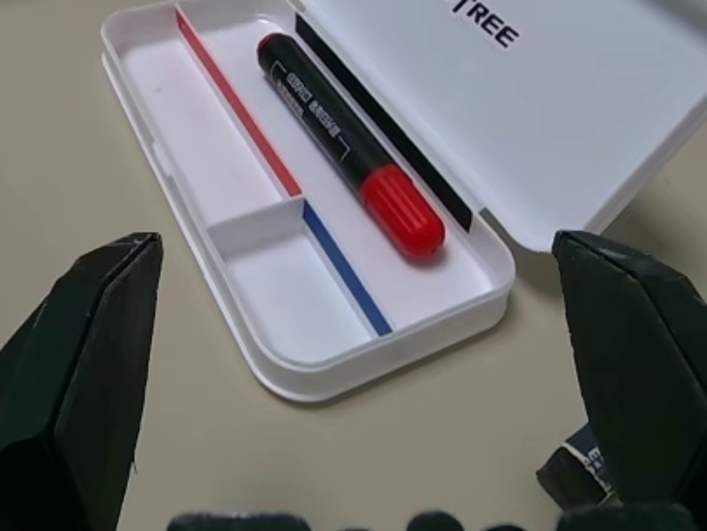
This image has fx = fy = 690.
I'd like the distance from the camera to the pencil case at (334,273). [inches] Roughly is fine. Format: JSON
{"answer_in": 9}

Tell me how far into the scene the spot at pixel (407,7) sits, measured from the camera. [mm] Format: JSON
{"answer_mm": 270}

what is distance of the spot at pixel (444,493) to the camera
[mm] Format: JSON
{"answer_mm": 183}

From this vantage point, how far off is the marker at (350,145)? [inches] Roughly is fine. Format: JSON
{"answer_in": 10}

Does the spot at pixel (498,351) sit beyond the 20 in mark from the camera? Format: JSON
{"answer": false}

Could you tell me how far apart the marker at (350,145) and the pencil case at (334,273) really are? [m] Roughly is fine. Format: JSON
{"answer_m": 0.05}

